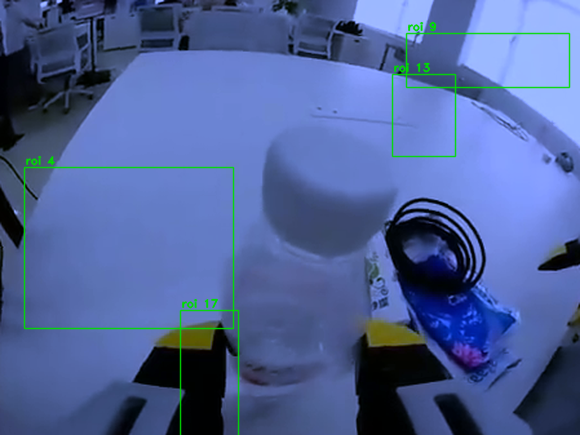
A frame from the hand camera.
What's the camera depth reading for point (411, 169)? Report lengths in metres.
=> ~0.431 meters.
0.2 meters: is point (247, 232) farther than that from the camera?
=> Yes.
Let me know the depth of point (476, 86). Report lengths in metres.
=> ~2.021 meters.
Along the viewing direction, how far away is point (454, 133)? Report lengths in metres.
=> ~0.665 meters.
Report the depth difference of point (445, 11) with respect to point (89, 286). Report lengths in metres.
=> ~1.848 meters.
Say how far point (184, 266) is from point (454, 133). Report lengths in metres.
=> ~0.775 meters.
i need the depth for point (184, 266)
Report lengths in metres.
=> ~0.226 meters.
